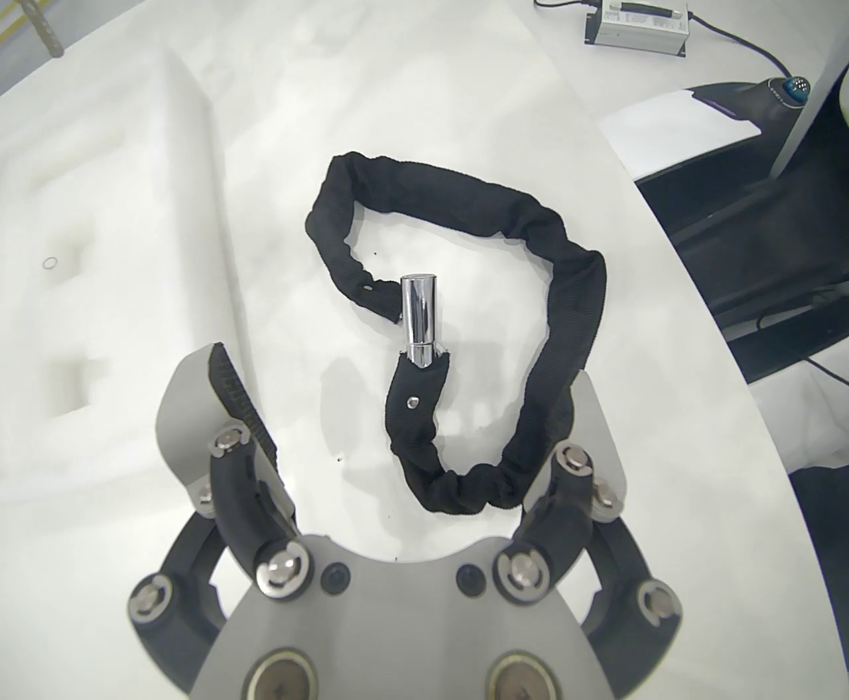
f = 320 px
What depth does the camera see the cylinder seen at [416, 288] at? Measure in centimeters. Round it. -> 16
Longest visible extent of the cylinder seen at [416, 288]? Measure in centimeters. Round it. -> 5
